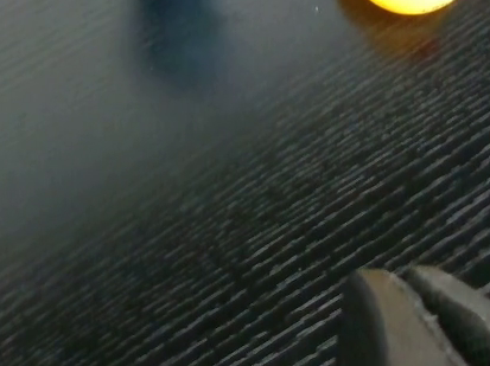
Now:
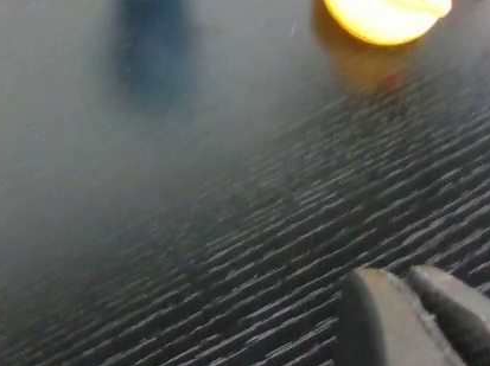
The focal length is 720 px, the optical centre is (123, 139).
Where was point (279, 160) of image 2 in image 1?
[313, 148]
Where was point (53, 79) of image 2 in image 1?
[80, 87]
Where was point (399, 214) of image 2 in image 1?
[441, 193]
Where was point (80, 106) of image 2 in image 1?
[108, 111]
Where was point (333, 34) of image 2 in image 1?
[361, 8]
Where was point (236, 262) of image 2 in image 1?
[279, 256]
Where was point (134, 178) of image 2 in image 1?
[169, 180]
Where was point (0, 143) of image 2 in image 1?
[34, 158]
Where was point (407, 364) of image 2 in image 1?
on the gripper
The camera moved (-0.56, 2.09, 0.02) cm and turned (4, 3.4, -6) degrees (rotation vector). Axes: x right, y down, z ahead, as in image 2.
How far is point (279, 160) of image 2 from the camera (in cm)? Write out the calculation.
Same point in image 1: (313, 148)
Lens distortion: small
Without the rotation = (313, 148) rotated by (-4, -3.4, 6) degrees = (264, 215)
Shift in y = 215 - 160 = 55 px
Pixels from centre = 215 - 139 = 76 px
Depth = (focal length * move down - pixels from centre * move ahead) / shift = (720 * 2.09 - 76 * 0.02) / 55 = (1504.8 - 1.52) / 55 = 1503.28 / 55 = 27.3 cm
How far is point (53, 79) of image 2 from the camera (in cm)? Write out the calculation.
Same point in image 1: (80, 87)
Lens distortion: small
Without the rotation = (80, 87) rotated by (-4, -3.4, 6) degrees = (40, 131)
Shift in y = 131 - 79 = 52 px
Pixels from centre = 131 - 139 = -8 px
Depth = (focal length * move down - pixels from centre * move ahead) / shift = (720 * 2.09 - (-8) * 0.02) / 52 = (1504.8 - (-0.16)) / 52 = 1504.96 / 52 = 28.9 cm
